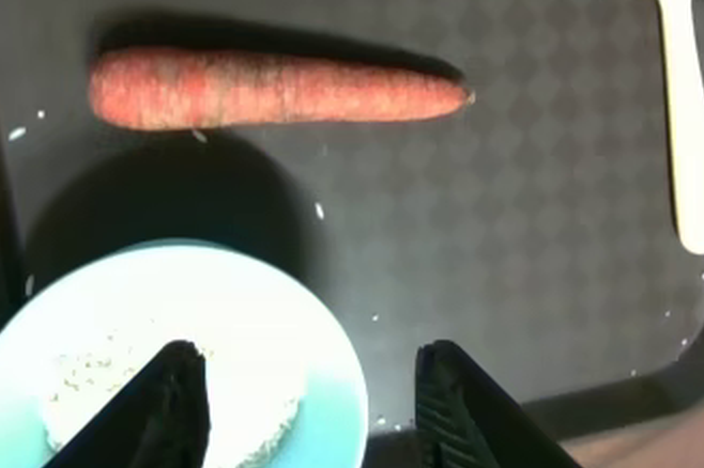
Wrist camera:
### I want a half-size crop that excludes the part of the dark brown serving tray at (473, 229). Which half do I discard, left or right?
Right

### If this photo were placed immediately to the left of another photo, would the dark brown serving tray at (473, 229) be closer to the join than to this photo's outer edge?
Yes

